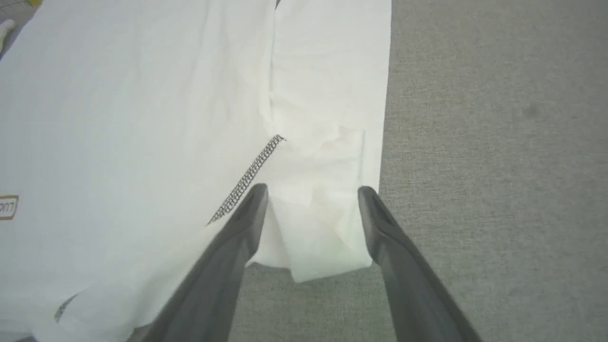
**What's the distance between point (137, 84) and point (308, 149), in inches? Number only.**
7.0

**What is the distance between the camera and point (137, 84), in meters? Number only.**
0.211

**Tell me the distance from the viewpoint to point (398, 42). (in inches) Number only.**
7.6

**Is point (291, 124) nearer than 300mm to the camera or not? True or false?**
true

